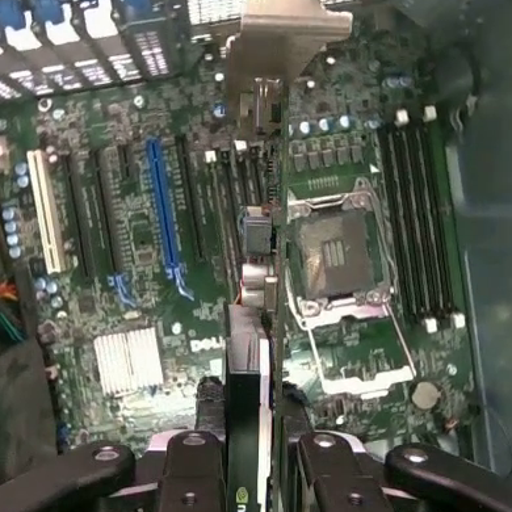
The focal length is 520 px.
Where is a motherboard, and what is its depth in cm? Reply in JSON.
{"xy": [130, 189], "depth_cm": 37.1}
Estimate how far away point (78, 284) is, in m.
0.373
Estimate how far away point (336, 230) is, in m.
0.373
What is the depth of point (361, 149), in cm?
37.2
